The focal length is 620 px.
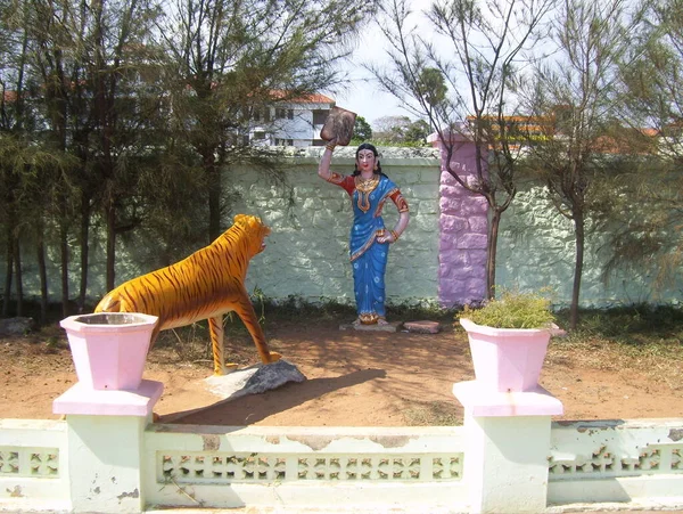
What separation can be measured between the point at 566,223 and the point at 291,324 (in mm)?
3534

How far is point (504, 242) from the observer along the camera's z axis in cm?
766

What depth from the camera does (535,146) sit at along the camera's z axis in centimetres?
652

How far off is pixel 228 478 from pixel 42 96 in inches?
190

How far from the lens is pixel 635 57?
6.04m

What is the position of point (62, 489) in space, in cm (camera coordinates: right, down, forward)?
(-124, 103, 277)

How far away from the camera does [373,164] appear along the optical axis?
6.72m

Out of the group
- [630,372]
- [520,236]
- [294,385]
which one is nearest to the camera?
[294,385]

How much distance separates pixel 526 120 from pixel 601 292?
2496 millimetres

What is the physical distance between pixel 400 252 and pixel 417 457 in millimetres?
4972

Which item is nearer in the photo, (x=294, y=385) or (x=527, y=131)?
(x=294, y=385)

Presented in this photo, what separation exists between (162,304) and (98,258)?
4130 millimetres

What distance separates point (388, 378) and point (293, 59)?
10.8 ft

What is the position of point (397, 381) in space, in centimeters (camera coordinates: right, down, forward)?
(43, 95, 477)

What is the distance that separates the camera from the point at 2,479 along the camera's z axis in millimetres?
2801

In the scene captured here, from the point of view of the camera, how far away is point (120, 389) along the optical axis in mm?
2762

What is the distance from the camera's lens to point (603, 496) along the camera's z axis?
2.88 metres

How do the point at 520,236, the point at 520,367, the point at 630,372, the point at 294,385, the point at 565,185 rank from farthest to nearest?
1. the point at 520,236
2. the point at 565,185
3. the point at 630,372
4. the point at 294,385
5. the point at 520,367

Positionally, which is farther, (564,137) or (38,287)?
(38,287)

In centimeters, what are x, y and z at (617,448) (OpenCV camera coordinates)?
(127, 88, 287)

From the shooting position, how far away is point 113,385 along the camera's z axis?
275 centimetres

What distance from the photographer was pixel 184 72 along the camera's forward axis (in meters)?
6.07

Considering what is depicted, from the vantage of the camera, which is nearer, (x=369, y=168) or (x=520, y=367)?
(x=520, y=367)
